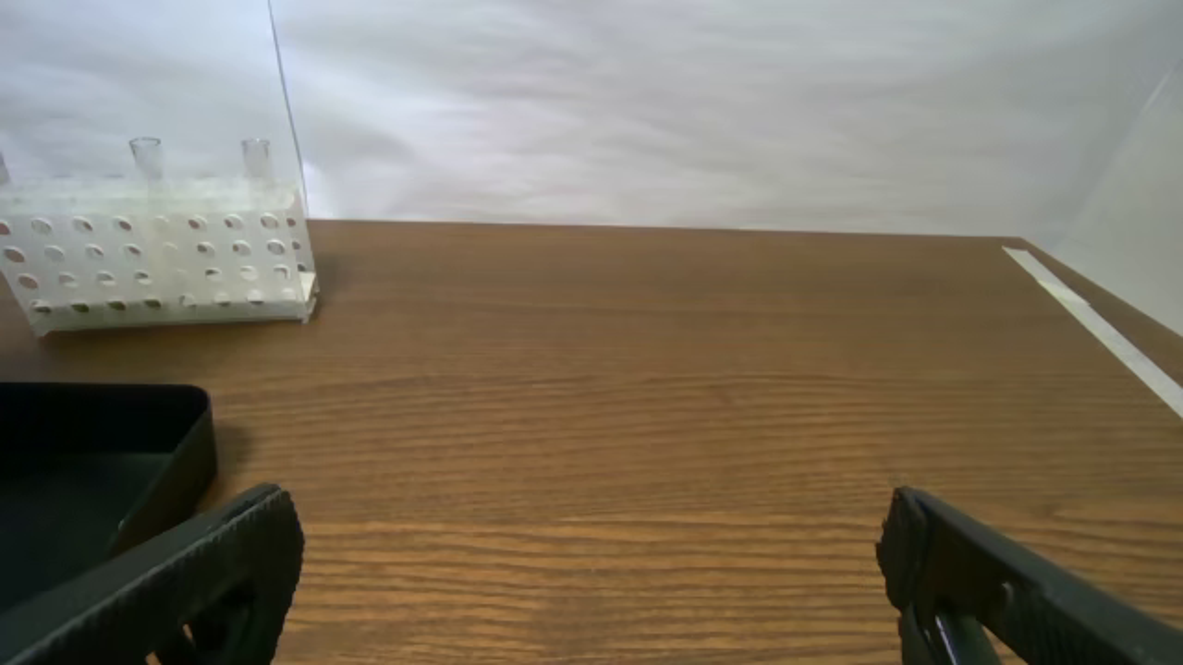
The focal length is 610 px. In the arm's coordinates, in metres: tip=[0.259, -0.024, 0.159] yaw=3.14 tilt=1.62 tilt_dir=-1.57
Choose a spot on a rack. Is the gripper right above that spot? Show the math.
Rack: at (159, 259)
Where the gripper would land: below the image
Gap right in the image: about -0.306 m
Gap up in the image: about 0.288 m
Image right, in the arm's axes = (cos(yaw), sin(yaw)) = (cos(3.14), sin(3.14)) = (-1.000, 0.002)
Image up, in the arm's axes = (-sin(yaw), cos(yaw)) = (-0.002, -1.000)
Move = gap right * image right + gap up * image up = -0.306 * (-1.000, 0.002) + 0.288 * (-0.002, -1.000) = (0.305, -0.289) m
New position = tip + move = (0.259, -0.024) + (0.305, -0.289) = (0.564, -0.313) m
Distance to move = sqrt(0.305^2 + (-0.289)^2) = 0.420 m
Lined up (within 0.02 m)? 0.420 >= 0.02, so no
